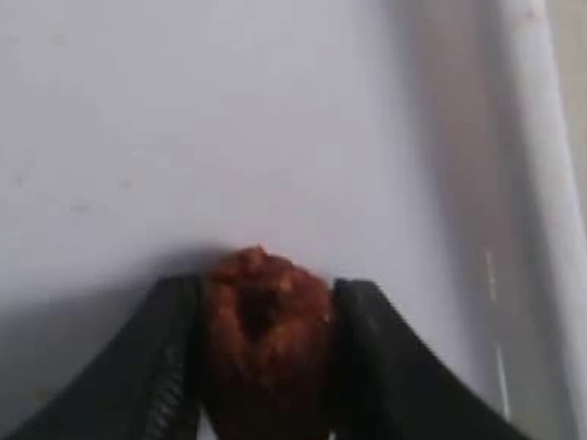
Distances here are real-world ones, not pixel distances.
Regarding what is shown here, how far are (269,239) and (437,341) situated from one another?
3.6 centimetres

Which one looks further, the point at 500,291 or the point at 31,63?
the point at 500,291

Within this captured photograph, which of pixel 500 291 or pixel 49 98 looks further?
pixel 500 291

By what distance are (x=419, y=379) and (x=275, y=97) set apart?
0.146ft

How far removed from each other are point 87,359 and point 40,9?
56 millimetres

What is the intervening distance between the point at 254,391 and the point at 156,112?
4.1 cm

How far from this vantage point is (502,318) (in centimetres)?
13.1

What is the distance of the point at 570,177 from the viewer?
120mm

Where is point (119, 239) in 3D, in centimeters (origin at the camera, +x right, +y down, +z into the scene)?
(-2.7, 0.3, 11.5)

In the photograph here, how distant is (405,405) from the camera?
3.31 inches

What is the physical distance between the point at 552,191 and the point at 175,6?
0.063 meters

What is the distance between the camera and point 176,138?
0.361ft

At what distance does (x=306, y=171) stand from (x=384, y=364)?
0.035 metres

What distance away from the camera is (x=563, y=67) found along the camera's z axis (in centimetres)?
11.7

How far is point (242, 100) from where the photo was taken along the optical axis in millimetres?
109

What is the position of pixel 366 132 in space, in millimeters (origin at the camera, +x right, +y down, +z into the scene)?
(11, -13, 114)

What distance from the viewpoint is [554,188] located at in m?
0.117

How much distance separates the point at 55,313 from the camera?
11.9cm

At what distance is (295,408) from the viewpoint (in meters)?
0.102

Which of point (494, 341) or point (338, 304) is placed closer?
point (338, 304)

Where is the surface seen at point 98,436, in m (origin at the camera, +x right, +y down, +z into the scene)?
(-0.019, 0.021, 0.076)
